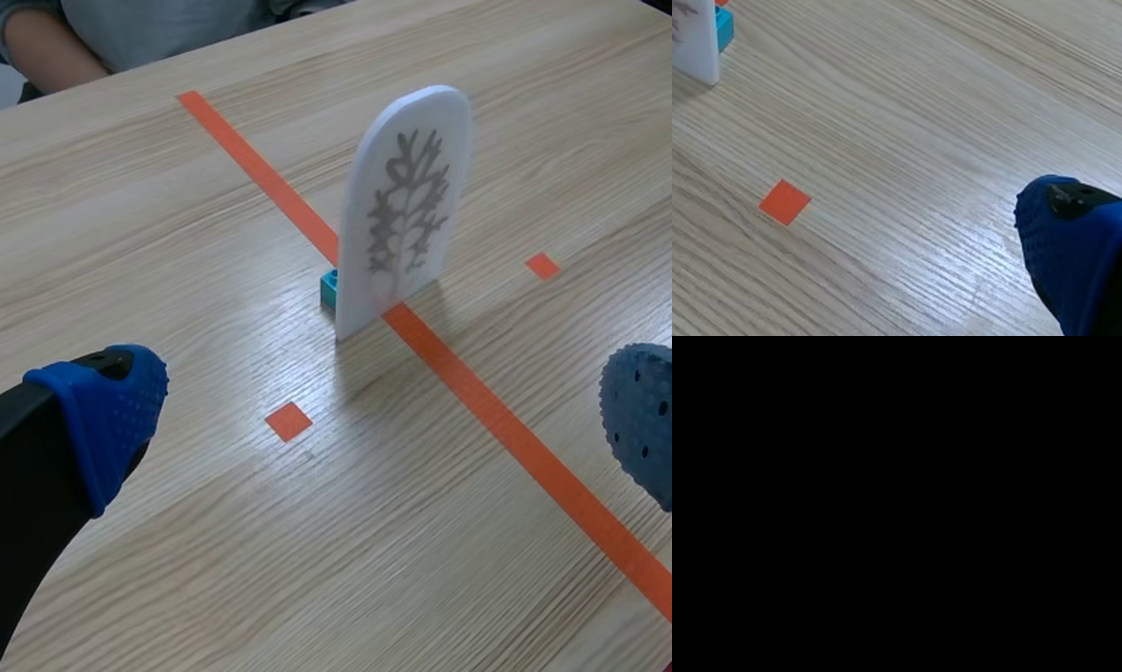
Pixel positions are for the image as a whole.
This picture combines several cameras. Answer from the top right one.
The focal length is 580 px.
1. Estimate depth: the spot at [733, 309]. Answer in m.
about 0.273 m
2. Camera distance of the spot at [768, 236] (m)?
about 0.293 m
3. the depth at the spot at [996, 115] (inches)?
about 13.9 in
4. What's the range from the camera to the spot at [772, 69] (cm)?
about 33.8 cm
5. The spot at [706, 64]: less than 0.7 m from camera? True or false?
true
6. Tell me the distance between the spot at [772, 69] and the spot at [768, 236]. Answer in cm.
about 10.5 cm
